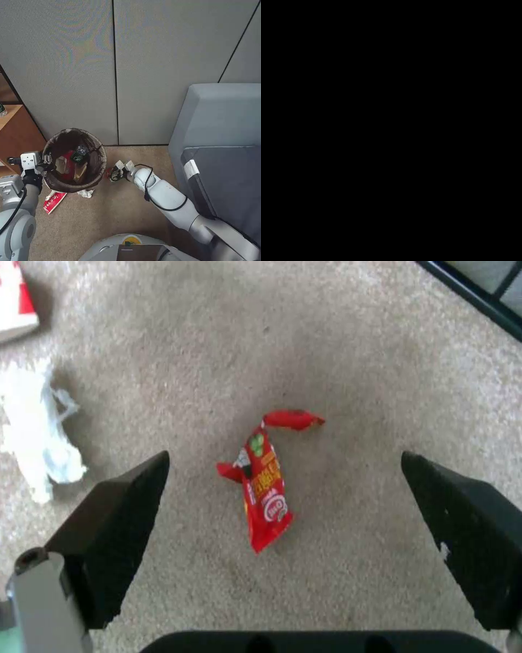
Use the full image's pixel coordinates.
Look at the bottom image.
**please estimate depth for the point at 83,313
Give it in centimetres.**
The camera is 28.7 centimetres from the point at 83,313.

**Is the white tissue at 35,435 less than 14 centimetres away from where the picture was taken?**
no

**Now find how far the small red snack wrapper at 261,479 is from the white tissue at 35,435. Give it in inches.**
~8.3 inches

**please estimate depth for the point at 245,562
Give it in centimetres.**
I'd estimate 21.0 centimetres.

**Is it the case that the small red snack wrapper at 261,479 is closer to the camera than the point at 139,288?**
yes

